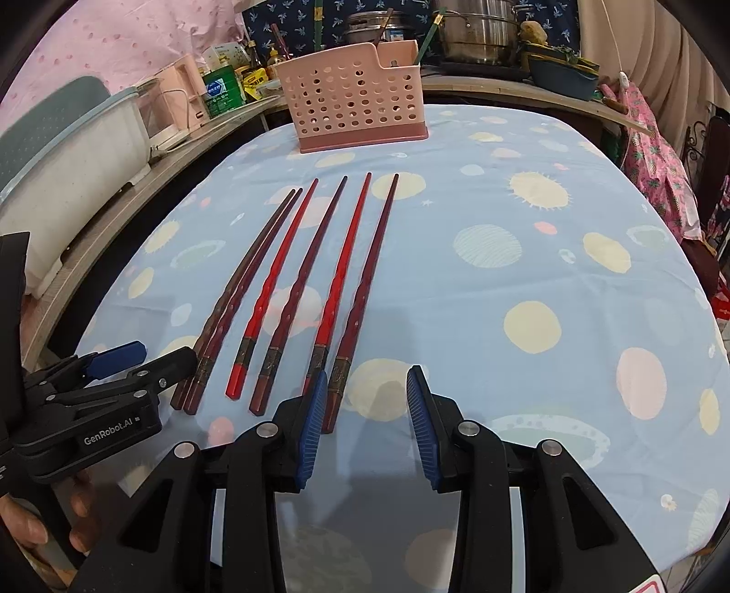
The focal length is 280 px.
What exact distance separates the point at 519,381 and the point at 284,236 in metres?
0.208

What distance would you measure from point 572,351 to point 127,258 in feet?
1.719

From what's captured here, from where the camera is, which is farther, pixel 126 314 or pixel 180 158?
pixel 180 158

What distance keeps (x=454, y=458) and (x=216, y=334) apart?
170 millimetres

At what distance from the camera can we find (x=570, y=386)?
0.373ft

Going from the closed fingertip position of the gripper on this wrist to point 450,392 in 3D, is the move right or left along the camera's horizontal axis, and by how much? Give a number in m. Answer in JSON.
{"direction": "right", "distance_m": 0.039}

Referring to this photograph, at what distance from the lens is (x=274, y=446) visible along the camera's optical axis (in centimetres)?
7.3

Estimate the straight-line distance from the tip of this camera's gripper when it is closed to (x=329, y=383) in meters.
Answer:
0.023

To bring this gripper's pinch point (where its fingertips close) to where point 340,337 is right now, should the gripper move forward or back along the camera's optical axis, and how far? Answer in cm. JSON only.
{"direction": "forward", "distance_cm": 3.1}

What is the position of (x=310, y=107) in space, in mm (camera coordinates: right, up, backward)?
(-76, 268, -306)

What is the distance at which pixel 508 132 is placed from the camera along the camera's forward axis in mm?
318

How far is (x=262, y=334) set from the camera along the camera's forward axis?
0.560 ft

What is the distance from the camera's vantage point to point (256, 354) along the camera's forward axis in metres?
0.163

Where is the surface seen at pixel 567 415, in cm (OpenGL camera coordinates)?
(9.9, -5.4, -10.5)

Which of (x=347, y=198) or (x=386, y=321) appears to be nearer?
(x=386, y=321)

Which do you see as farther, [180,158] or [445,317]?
[180,158]

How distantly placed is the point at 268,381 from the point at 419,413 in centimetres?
8.8

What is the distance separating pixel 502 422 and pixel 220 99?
97.1cm

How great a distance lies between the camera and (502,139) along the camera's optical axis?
29.8 cm

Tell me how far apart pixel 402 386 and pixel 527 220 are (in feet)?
0.542

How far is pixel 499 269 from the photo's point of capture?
16.8 centimetres

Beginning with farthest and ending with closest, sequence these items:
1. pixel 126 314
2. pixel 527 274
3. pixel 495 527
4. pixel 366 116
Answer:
1. pixel 366 116
2. pixel 126 314
3. pixel 527 274
4. pixel 495 527

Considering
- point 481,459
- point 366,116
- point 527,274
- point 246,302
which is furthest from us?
point 366,116

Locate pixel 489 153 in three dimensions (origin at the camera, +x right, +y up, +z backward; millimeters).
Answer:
(143, 178, -272)

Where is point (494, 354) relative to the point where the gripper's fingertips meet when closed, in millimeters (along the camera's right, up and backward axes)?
(65, 12, -6)

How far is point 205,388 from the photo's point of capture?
0.153 m

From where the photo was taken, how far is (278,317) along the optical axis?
6.99 inches
